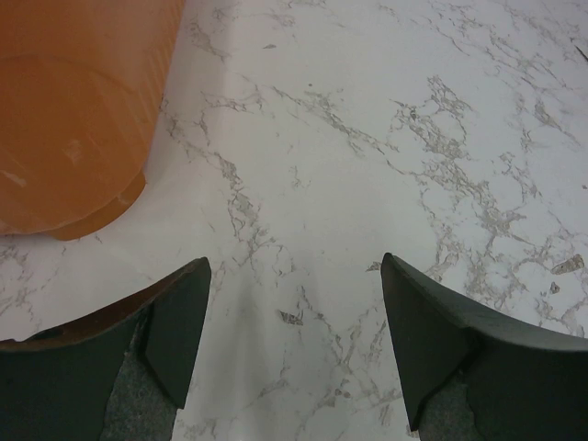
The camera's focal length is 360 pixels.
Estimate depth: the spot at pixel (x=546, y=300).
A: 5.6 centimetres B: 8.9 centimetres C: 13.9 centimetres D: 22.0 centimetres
D: 22.0 centimetres
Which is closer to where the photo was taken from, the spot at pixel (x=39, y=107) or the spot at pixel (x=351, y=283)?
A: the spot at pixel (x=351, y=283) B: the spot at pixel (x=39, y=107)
B: the spot at pixel (x=39, y=107)
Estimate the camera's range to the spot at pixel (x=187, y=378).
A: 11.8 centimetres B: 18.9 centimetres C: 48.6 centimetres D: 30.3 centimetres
A: 11.8 centimetres
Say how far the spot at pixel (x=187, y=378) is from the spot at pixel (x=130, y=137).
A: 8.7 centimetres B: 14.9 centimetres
B: 14.9 centimetres
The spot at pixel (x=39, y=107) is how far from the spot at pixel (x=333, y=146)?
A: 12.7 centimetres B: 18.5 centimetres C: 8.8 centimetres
B: 18.5 centimetres
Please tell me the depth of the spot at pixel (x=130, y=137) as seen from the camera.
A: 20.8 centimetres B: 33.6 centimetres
A: 20.8 centimetres
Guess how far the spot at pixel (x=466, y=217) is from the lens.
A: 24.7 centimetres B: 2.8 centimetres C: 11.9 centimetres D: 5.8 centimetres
A: 24.7 centimetres
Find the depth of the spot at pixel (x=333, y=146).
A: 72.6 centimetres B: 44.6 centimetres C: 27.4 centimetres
C: 27.4 centimetres
